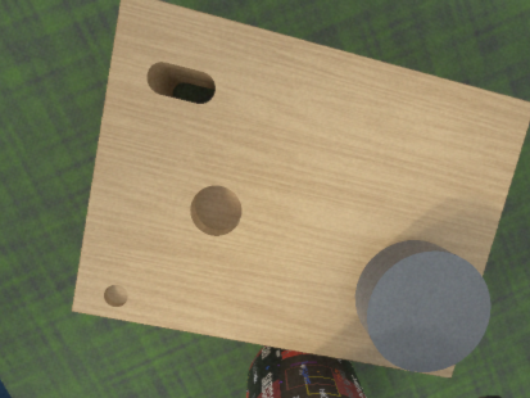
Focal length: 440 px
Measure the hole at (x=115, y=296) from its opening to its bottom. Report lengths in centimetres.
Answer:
0.5 cm.
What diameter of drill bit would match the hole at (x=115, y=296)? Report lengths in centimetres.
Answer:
1.1 cm.
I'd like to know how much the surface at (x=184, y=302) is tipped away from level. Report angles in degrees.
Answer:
0°.
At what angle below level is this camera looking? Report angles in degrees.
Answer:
84°.
